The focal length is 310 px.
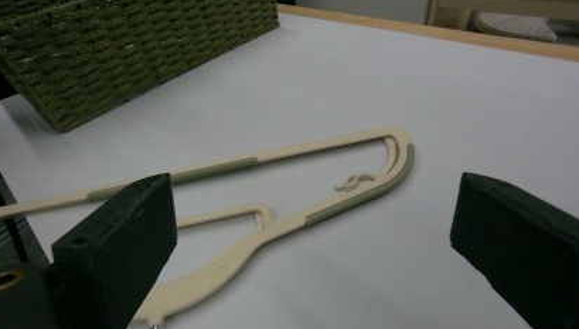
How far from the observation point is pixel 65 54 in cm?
32.4

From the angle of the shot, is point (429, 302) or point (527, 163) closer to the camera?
point (429, 302)

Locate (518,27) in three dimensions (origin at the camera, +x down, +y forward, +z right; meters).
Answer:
(-0.674, 1.524, 1.131)

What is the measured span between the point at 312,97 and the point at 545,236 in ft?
0.990

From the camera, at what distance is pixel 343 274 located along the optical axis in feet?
0.634

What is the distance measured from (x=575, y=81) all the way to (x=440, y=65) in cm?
12.8

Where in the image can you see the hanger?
[353,199]

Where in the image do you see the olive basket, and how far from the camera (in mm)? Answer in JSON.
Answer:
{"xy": [126, 53], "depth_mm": 365}

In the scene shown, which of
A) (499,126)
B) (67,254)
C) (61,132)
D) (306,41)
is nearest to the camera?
(67,254)

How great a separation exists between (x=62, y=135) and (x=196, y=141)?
17.2 cm

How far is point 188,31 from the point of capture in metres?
0.416

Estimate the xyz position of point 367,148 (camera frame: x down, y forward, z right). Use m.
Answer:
(-0.015, 0.279, 0.070)

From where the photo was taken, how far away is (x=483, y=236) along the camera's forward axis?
0.274 feet

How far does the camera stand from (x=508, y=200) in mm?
76

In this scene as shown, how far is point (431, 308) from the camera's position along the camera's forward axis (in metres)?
0.173

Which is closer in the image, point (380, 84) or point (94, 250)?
point (94, 250)

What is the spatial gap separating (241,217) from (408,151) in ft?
0.488

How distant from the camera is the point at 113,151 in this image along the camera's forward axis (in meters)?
0.317

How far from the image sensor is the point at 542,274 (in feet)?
0.224
